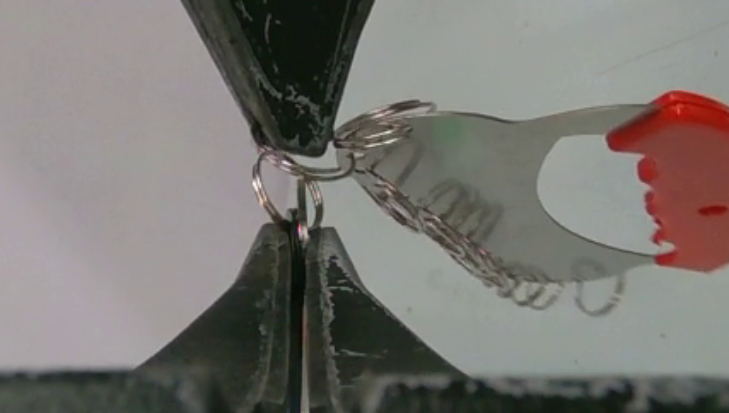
Depth check: is the point at (106, 99) in front of the point at (504, 16) from the camera's point of view? Answer yes or no. -> No.
From where this photo was taken, how far away is the point at (24, 333)? A rough figure will do. -> 65cm.
Can you see whether the point at (630, 313) or the point at (48, 239) is farther from the camera? -> The point at (48, 239).
For this image, determine the depth of the point at (86, 270). A rough figure will do. -> 68cm.
Looking at this photo, what's the depth of the point at (342, 203)? A rough figure will do. -> 69cm.
distance the point at (48, 239) and the point at (24, 333)
A rough figure will do. -> 9cm.
